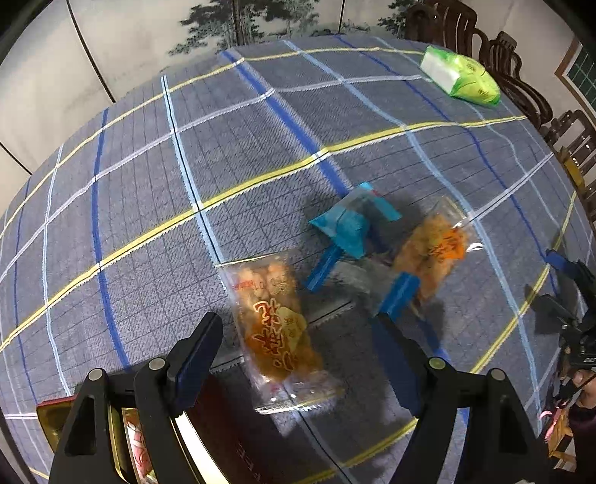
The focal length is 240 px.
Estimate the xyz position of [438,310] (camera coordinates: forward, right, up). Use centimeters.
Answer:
(14.6, 10.4, -4.9)

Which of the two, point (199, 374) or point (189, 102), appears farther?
point (189, 102)

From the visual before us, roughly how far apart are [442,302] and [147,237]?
0.763 ft

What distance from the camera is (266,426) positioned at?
0.115 meters

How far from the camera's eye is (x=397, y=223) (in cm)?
16.8

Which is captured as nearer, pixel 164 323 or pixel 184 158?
pixel 164 323

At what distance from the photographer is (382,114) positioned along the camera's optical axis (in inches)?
8.55

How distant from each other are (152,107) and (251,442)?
1.177 feet

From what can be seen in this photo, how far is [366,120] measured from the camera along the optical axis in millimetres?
211

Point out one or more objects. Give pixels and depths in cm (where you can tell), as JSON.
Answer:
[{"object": "table", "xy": [153, 193], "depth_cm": 17.3}, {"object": "gold toffee tin", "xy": [58, 426]}]

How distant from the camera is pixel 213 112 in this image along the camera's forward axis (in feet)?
0.694

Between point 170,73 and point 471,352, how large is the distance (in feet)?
1.649

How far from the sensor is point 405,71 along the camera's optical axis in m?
0.271

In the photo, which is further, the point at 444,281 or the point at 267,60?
the point at 267,60

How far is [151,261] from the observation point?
0.152 metres

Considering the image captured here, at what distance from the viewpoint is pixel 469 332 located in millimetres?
139

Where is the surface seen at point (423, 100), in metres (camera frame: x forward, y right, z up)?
(0.240, 0.167, 0.191)

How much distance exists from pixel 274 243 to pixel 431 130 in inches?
8.59
